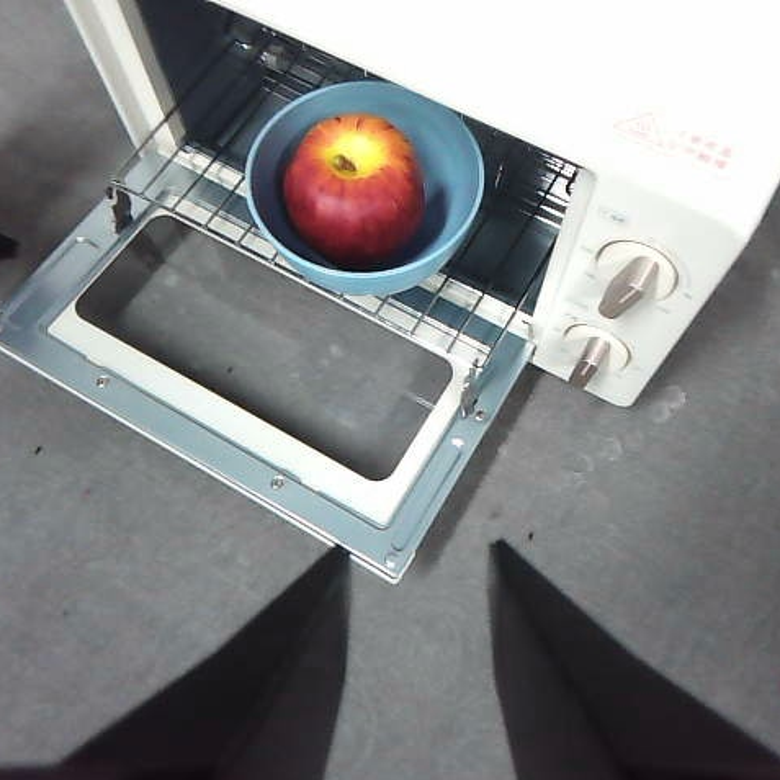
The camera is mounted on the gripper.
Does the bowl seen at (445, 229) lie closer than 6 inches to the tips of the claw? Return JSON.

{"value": false}

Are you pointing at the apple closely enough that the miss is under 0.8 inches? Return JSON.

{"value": false}

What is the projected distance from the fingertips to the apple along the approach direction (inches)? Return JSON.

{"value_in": 10.6}

